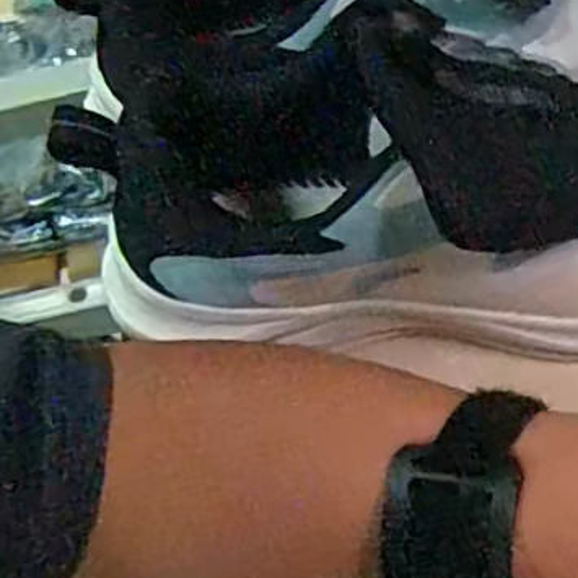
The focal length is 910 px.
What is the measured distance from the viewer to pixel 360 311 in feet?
1.089

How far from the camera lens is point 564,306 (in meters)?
0.322

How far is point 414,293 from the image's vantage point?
319mm

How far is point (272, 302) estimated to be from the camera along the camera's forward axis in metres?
0.327

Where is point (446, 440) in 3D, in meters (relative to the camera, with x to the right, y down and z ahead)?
(0.045, 0.042, 0.258)

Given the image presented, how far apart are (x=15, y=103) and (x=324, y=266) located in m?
0.342

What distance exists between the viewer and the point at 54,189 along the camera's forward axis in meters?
0.777

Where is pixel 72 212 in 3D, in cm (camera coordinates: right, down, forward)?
(-17.5, -6.5, 78.4)

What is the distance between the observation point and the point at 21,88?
0.581 meters

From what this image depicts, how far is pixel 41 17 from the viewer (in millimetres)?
934

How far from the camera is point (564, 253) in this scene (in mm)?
312

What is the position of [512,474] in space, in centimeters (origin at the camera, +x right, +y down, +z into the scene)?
(6.1, 5.0, 24.7)

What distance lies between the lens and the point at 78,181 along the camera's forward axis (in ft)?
2.530
